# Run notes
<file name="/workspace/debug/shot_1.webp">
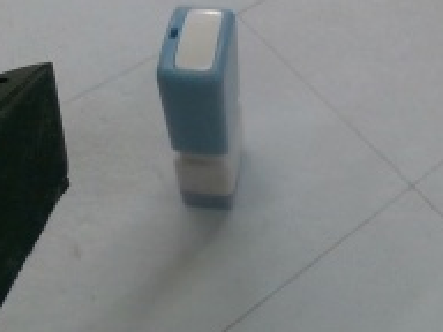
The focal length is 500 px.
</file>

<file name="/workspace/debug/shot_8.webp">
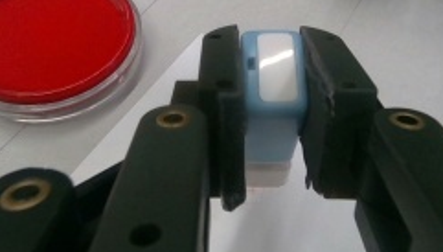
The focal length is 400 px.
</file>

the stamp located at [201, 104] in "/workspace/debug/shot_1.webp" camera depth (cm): 11
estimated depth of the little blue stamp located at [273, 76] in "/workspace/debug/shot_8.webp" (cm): 10
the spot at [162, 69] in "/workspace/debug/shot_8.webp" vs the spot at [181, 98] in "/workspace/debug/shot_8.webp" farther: spot at [162, 69] in "/workspace/debug/shot_8.webp"
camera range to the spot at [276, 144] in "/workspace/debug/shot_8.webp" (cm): 10
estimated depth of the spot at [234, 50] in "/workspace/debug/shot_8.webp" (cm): 9
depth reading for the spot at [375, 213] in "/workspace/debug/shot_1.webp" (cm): 15
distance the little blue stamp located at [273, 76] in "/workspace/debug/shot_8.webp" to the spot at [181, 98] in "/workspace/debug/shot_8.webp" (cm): 2
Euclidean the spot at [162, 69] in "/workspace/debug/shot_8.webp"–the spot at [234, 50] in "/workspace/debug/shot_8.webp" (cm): 10
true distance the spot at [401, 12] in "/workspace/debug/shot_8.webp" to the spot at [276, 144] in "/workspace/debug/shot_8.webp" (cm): 16
